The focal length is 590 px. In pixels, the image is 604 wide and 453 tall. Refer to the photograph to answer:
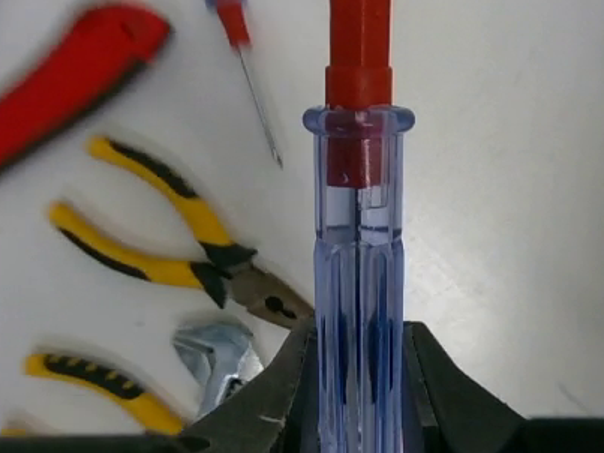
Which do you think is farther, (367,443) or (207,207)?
(207,207)

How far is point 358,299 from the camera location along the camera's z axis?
0.395ft

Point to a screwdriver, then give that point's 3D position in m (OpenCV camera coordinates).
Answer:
[358, 312], at (0.012, 0.018, 0.121)

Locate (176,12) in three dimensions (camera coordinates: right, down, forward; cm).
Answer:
(-6.2, -10.6, 30.4)

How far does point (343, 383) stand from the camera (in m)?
0.125

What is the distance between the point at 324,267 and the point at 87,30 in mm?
218

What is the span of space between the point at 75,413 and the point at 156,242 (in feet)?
0.324

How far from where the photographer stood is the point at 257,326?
30.6cm

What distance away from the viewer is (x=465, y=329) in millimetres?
301

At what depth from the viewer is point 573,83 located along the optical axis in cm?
29.2

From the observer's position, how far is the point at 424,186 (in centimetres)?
29.9

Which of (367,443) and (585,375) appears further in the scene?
(585,375)

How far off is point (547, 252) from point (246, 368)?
0.547ft

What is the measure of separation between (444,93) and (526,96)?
43 mm

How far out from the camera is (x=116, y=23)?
0.937ft

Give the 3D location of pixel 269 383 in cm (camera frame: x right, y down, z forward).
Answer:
(-0.5, 2.7, 10.2)

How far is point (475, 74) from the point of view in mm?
295
